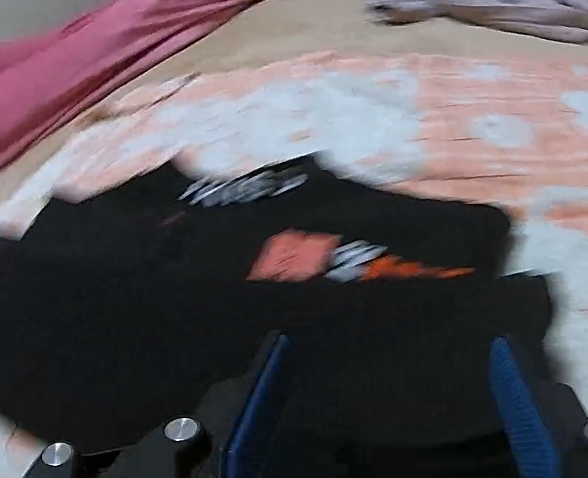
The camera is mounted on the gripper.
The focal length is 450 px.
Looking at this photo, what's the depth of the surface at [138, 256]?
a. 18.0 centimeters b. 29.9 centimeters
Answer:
b.
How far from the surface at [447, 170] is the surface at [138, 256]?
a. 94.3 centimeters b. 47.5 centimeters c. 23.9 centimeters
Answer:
c.
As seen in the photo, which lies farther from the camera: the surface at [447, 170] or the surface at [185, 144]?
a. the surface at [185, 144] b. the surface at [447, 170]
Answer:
a.
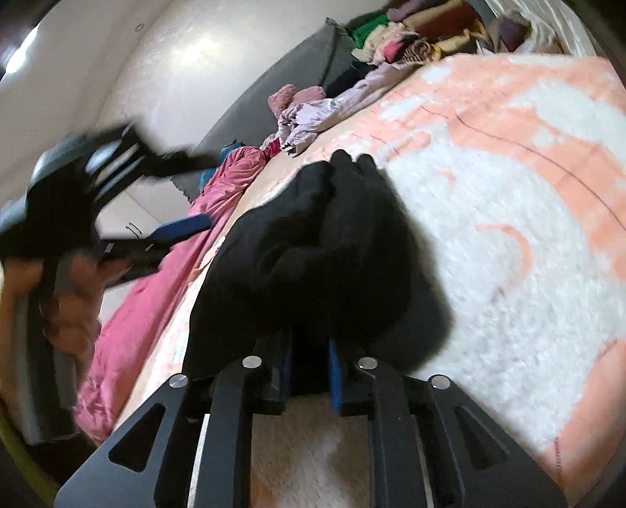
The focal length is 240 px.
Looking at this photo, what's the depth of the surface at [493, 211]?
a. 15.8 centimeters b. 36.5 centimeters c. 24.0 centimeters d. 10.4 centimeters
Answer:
d.
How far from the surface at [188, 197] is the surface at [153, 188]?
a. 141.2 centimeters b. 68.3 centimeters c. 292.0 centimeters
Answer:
b.
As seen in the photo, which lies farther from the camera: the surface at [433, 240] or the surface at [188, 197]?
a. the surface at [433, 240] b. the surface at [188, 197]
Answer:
b.
